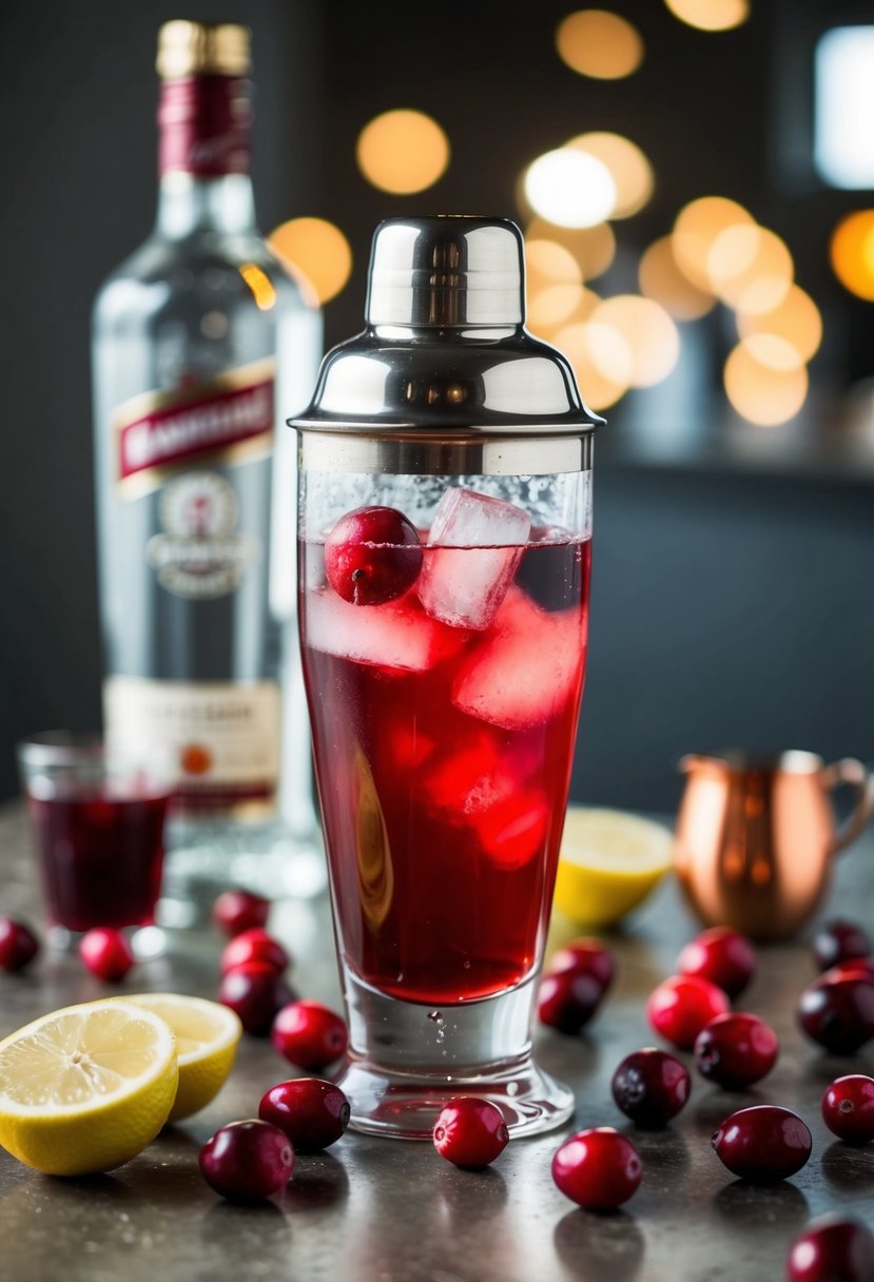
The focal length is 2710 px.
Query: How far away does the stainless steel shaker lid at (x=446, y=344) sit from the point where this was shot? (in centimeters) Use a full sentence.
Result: From where the picture was taken, the stainless steel shaker lid at (x=446, y=344) is about 67.3 centimeters away.
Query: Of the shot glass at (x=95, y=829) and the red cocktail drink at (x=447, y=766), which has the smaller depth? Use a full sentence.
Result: Between the shot glass at (x=95, y=829) and the red cocktail drink at (x=447, y=766), the one more in the foreground is the red cocktail drink.
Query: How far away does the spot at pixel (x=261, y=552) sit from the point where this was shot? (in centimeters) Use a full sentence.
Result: Looking through the camera, the spot at pixel (x=261, y=552) is about 91.4 centimeters away.
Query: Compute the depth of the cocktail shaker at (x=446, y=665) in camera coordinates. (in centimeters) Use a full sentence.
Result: From the look of it, the cocktail shaker at (x=446, y=665) is 67.3 centimeters from the camera.
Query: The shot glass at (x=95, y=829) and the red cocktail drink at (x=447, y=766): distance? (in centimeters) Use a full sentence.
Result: The straight-line distance between the shot glass at (x=95, y=829) and the red cocktail drink at (x=447, y=766) is 20.4 centimeters.
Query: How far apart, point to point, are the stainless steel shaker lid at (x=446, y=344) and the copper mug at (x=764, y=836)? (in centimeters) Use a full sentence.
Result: In the real scene, the stainless steel shaker lid at (x=446, y=344) and the copper mug at (x=764, y=836) are separated by 23.9 centimeters, point to point.
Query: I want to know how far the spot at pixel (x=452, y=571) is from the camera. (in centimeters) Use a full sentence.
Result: From the viewpoint of this photo, the spot at pixel (x=452, y=571) is 66.6 centimeters away.
